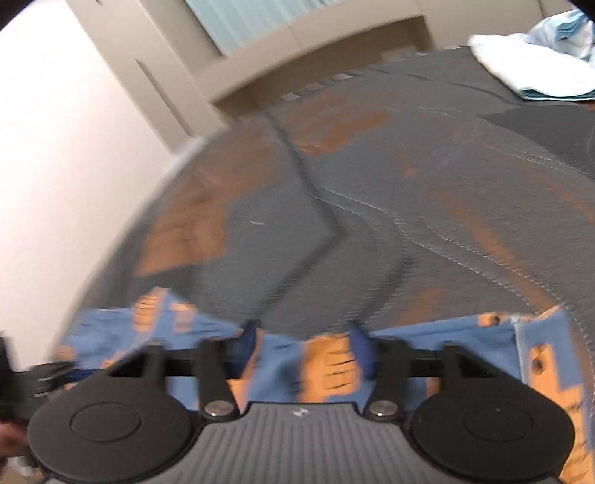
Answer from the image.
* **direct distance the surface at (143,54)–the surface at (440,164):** 197.5 centimeters
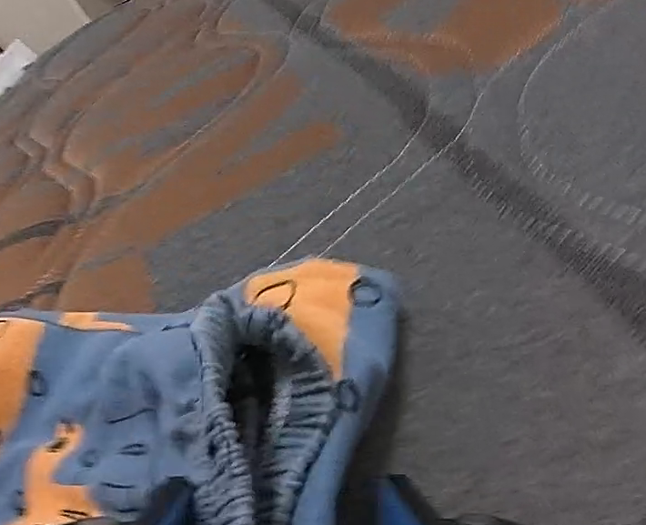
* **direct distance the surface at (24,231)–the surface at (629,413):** 39.7 centimeters
